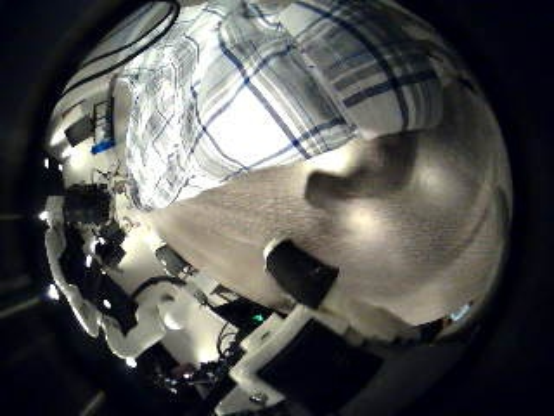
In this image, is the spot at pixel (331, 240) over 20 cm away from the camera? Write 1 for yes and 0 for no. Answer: 0
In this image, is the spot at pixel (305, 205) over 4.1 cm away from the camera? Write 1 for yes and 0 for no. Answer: 1
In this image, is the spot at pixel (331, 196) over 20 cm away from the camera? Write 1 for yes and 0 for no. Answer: 0
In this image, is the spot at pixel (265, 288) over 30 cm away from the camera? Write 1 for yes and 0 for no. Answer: 0
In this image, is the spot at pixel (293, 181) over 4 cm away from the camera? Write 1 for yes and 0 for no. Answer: 1
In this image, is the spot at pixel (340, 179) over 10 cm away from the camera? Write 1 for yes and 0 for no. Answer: 0
